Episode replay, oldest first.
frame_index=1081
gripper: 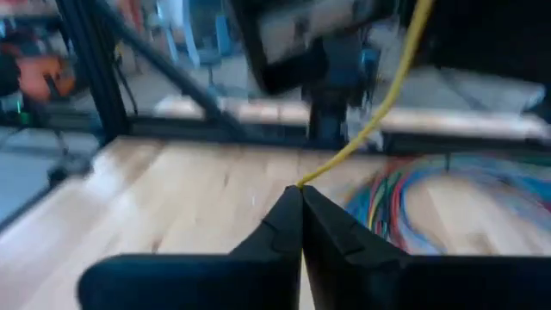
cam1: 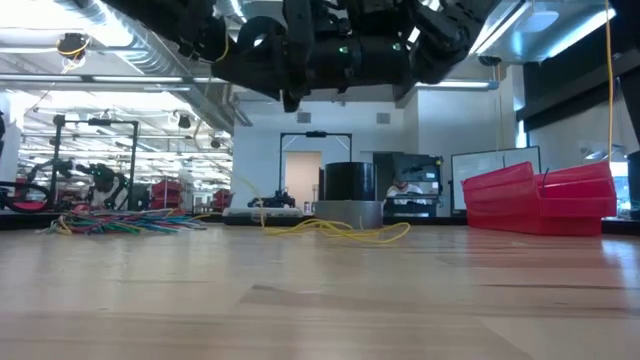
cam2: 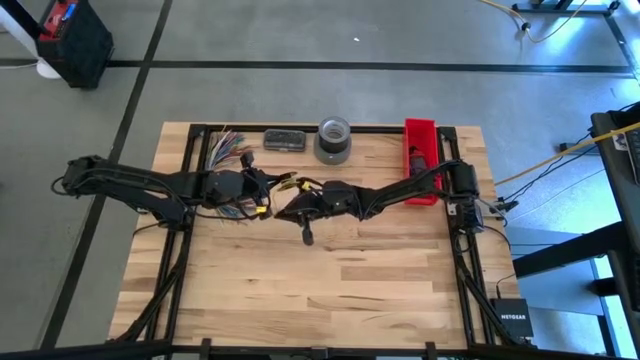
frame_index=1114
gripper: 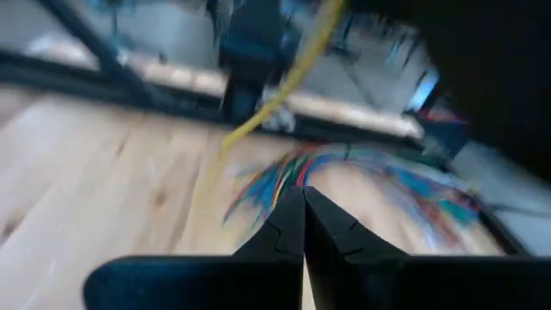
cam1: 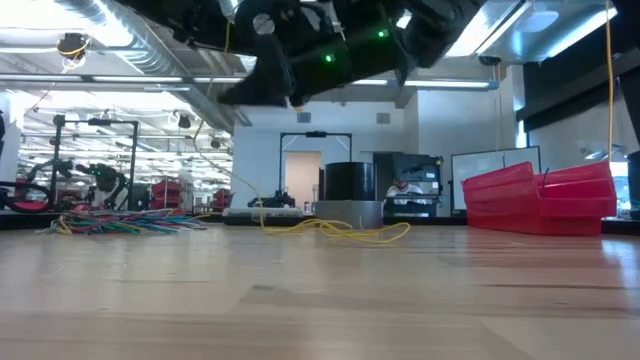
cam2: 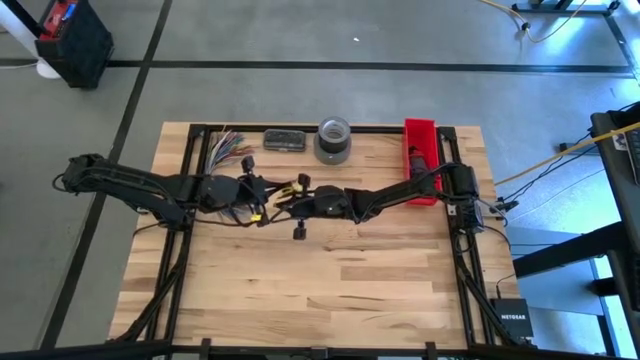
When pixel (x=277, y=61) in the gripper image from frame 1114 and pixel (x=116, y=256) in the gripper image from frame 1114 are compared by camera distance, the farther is pixel (x=277, y=61) in the gripper image from frame 1114.
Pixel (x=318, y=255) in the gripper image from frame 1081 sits 7.7 centimeters from the camera.
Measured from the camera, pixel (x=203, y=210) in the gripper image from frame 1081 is 33.7 centimeters away.
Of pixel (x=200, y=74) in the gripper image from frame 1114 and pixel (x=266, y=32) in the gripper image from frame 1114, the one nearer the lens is pixel (x=266, y=32) in the gripper image from frame 1114.
